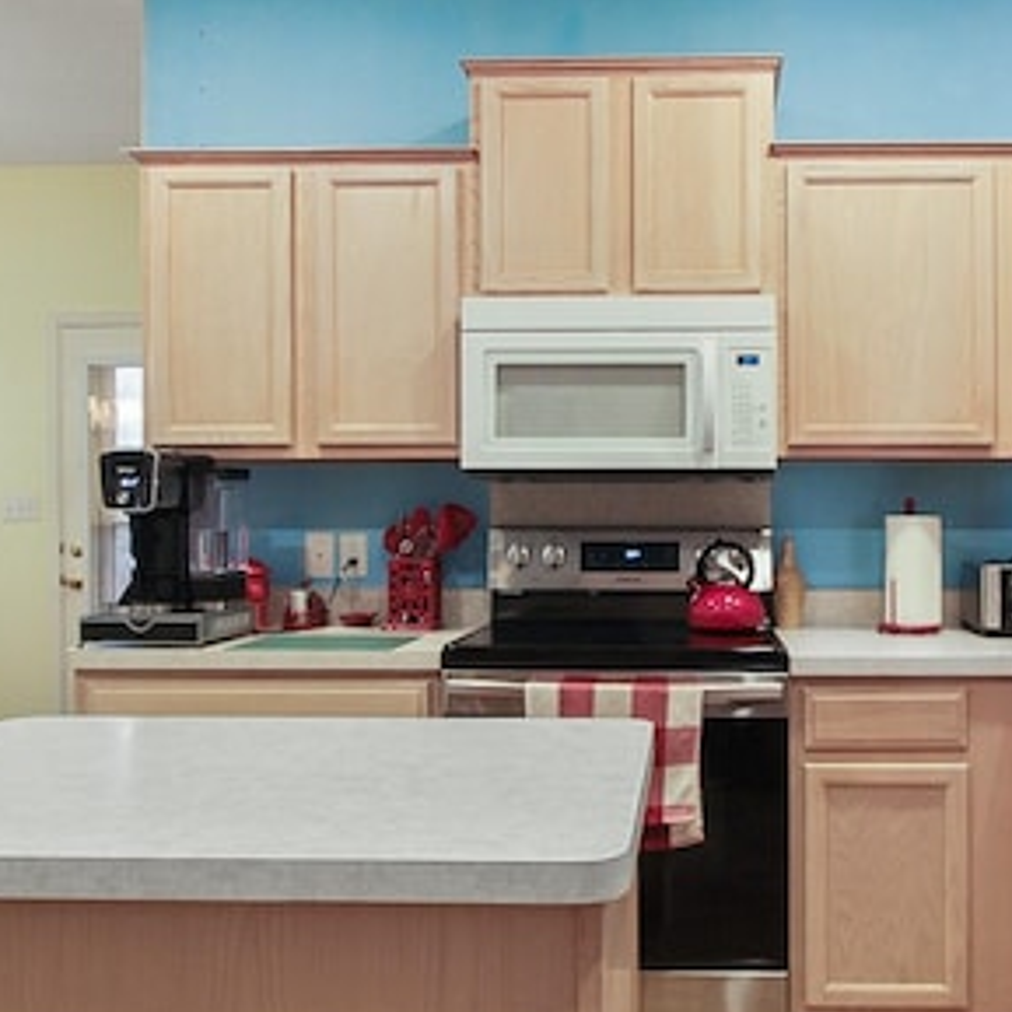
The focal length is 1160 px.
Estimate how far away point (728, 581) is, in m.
2.828
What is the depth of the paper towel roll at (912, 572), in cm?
282.8
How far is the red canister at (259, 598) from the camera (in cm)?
309.2
